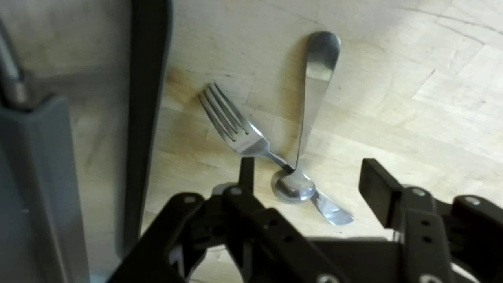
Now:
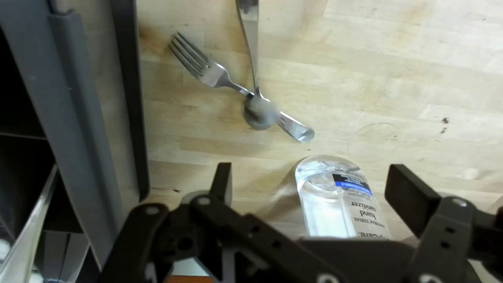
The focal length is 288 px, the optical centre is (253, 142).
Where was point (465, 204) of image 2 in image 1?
on the gripper
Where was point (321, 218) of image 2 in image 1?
out of view
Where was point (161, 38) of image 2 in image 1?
[191, 86]
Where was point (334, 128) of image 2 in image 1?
hidden
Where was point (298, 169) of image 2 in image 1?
hidden
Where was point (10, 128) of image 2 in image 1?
out of view
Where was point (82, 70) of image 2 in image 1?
[55, 190]
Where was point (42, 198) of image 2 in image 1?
out of view
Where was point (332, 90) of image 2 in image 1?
hidden
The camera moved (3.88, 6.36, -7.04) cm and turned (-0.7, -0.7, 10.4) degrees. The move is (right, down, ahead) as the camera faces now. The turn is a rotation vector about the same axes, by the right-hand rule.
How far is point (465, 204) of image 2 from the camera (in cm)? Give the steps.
Same point in image 1: it moves with the camera, so can't triangulate
Depth ~ 11.3 cm
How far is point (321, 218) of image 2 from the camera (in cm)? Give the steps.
Same point in image 1: out of view, so can't triangulate
Depth ~ 36.1 cm
